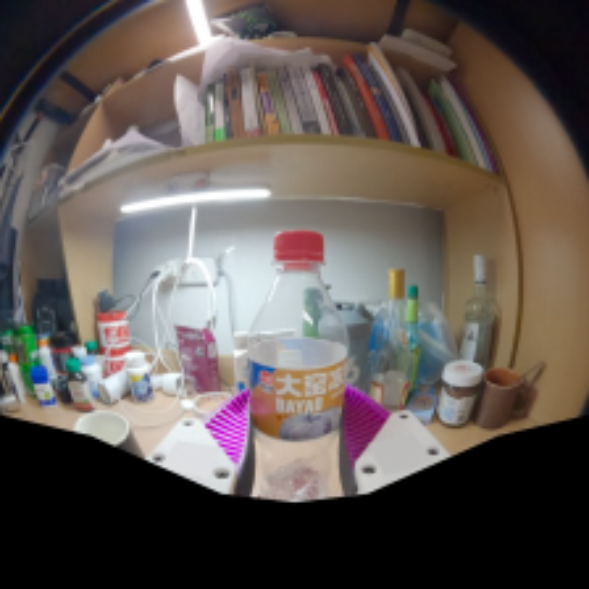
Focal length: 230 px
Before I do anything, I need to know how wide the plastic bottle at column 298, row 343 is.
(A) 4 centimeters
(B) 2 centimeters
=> A
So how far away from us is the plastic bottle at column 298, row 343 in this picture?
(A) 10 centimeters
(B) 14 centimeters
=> A
